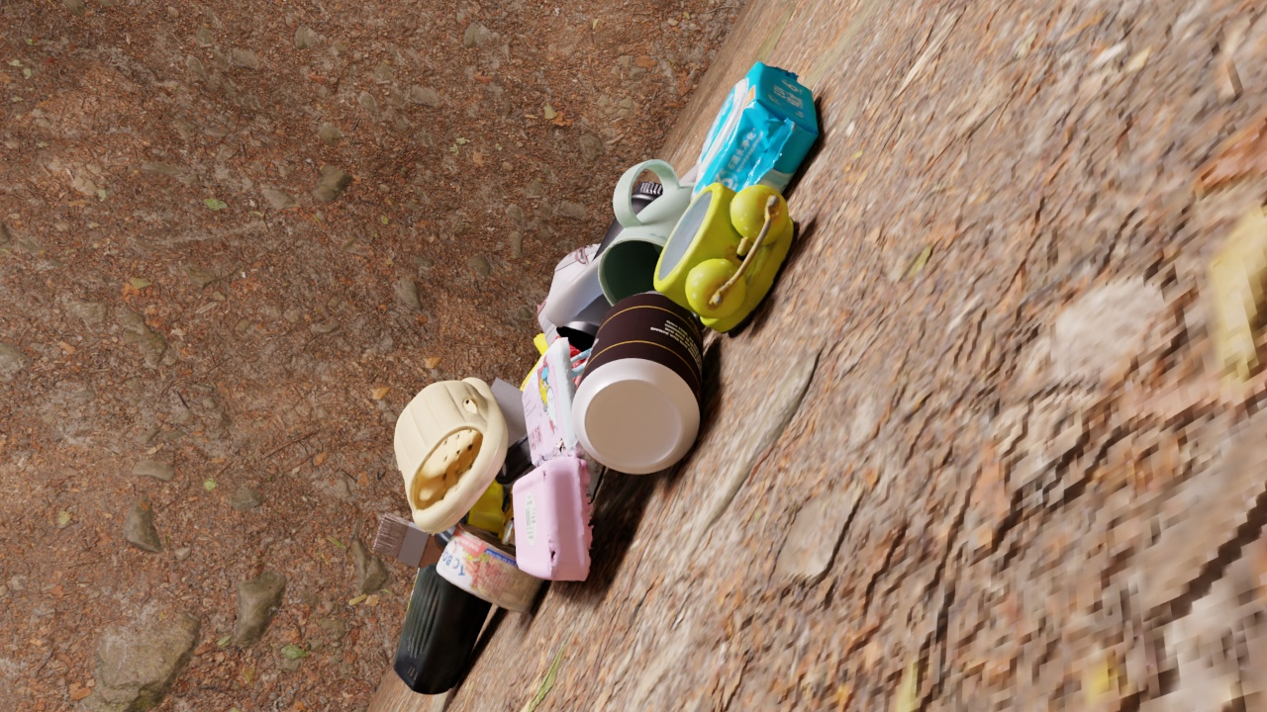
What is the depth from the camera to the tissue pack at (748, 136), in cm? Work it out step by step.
Edges: (764, 63), (695, 195)
True size across the line of sight ≈ 10.9 cm
Apparent size = √((764 - 695)² + (195 - 63)²) = 149 px
Focal length ≈ 910 px
Depth = focal length · true size / apparent size = 910 · 10.9 / 149 = 66.6 cm
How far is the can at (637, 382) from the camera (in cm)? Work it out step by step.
Edges: (638, 293), (637, 474)
True size across the line of sight ≈ 11.0 cm
Apparent size = √((638 - 637)² + (474 - 293)²) = 181 px
Depth = focal length · true size / apparent size = 910 · 11.0 / 181 = 55.3 cm
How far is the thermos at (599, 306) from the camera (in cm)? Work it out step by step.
Edges: (657, 179), (572, 344)
True size across the line of sight ≈ 19.1 cm
Apparent size = √((657 - 572)² + (344 - 179)²) = 186 px
Depth = focal length · true size / apparent size = 910 · 19.1 / 186 = 93.4 cm
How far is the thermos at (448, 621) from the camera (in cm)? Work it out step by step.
Edges: (455, 586), (416, 692)
True size across the line of sight ≈ 11.3 cm
Apparent size = √((455 - 416)² + (692 - 586)²) = 113 px
Depth = focal length · true size / apparent size = 910 · 11.3 / 113 = 91.0 cm
